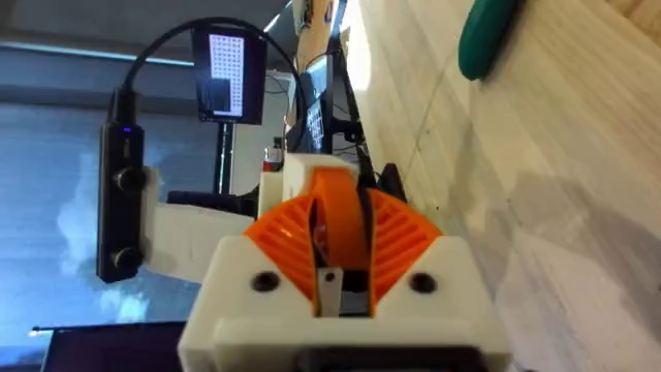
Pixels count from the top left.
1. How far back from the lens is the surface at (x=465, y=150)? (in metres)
0.36 m
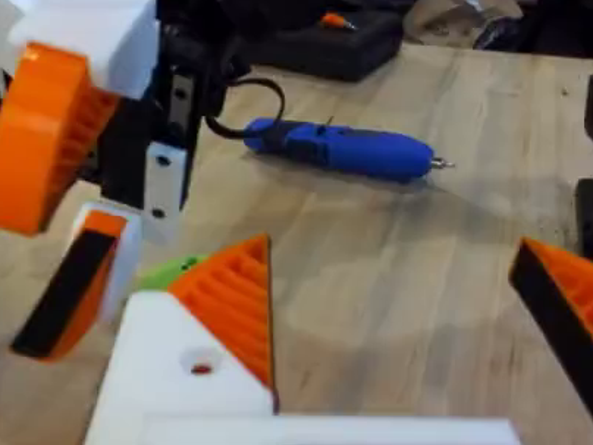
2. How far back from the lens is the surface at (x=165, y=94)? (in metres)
0.25 m
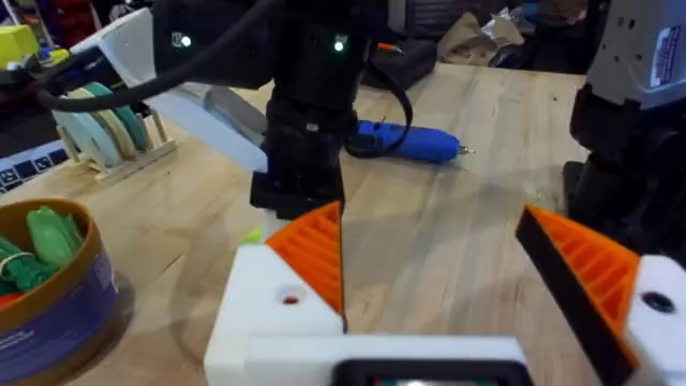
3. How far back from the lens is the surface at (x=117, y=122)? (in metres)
0.52 m
